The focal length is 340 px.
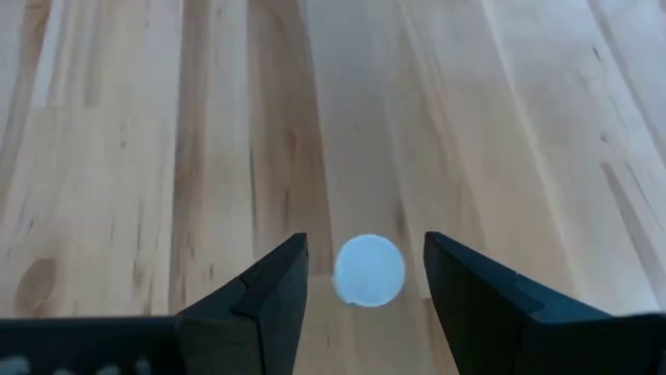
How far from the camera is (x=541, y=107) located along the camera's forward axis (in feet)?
0.746

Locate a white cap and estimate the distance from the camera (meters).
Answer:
[368, 269], 0.124 meters

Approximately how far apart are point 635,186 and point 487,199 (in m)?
0.100

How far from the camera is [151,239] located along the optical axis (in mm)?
179

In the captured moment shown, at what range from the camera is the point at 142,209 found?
18.4 cm

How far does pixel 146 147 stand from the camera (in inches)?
7.75

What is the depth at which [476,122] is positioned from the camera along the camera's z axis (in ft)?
0.721

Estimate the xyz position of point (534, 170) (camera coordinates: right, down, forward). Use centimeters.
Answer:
(12.2, -1.1, 21.1)

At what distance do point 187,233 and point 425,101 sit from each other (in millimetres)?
166

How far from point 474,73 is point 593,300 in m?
0.158

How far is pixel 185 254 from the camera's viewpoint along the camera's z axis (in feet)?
0.584

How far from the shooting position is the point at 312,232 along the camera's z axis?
7.37 inches

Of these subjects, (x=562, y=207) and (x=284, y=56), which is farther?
(x=284, y=56)

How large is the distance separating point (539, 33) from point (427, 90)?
10.6 cm

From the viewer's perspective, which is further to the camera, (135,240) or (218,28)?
(218,28)

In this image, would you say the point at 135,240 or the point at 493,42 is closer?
the point at 135,240

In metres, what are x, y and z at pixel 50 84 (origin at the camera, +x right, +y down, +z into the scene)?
(-0.180, -0.064, 0.206)

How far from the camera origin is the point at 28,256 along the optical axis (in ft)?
0.562
